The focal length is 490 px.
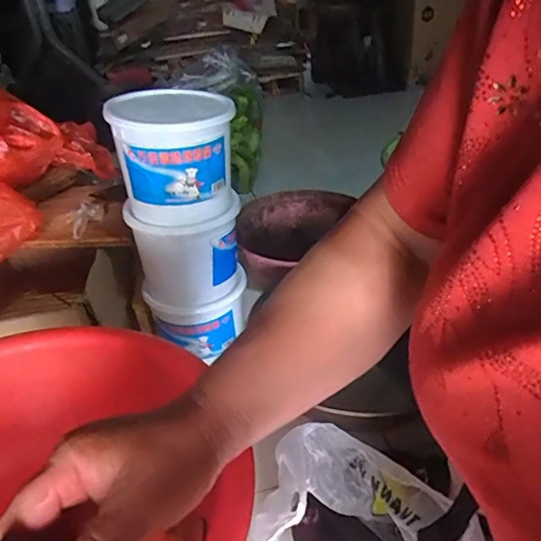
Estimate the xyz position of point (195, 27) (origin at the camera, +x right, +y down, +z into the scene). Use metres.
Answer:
(-0.381, -1.226, 2.453)

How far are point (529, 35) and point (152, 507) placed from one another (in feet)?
0.90

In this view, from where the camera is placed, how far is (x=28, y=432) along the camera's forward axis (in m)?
0.51

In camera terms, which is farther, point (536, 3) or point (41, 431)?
point (41, 431)

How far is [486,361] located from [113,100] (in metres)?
0.71

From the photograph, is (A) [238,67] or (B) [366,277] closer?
(B) [366,277]

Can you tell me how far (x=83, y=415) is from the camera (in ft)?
1.75

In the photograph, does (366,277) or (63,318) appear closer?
(366,277)

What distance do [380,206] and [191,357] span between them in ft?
0.79

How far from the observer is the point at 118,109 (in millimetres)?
732

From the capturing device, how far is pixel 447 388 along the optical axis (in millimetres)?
239

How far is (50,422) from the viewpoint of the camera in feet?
1.71

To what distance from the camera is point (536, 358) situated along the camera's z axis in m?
0.19

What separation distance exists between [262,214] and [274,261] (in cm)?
26.6

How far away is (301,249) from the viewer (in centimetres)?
129.3

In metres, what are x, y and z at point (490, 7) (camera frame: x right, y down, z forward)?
(0.099, -0.119, 0.219)

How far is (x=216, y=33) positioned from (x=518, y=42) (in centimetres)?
256.5

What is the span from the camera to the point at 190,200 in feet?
2.42

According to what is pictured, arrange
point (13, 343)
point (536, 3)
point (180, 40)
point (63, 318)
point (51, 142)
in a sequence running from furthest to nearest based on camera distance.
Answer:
point (180, 40) → point (51, 142) → point (63, 318) → point (13, 343) → point (536, 3)

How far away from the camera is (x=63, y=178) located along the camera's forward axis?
1.12 meters

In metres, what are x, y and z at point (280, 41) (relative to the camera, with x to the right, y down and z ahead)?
(0.053, -1.225, 2.595)

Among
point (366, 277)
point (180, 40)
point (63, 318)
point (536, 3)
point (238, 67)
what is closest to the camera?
point (536, 3)

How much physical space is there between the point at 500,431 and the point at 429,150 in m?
0.15
